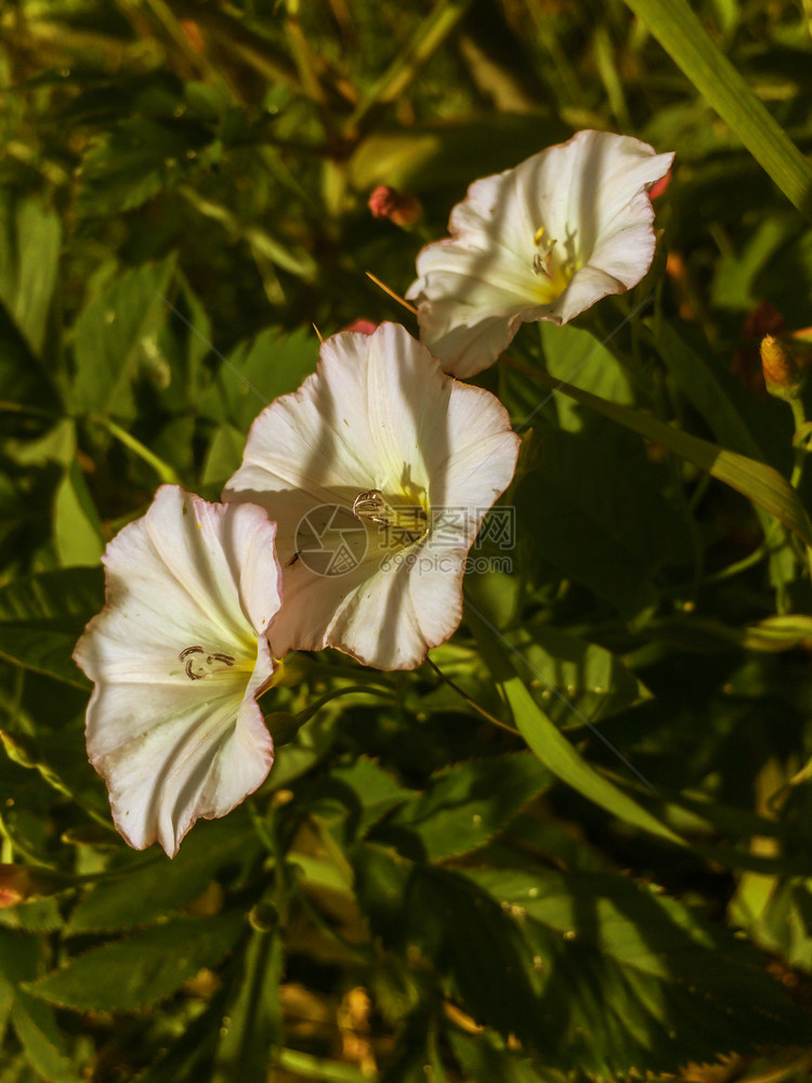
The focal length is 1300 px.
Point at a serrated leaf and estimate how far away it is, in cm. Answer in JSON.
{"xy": [141, 965], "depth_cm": 11.9}
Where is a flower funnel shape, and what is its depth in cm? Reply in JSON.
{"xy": [181, 664], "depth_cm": 10.8}
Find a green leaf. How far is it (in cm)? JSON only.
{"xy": [554, 739], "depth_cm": 10.1}
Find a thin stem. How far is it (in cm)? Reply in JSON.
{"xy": [140, 451], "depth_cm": 13.5}
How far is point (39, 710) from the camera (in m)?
0.127
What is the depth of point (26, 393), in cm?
14.8
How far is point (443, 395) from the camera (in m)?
0.097
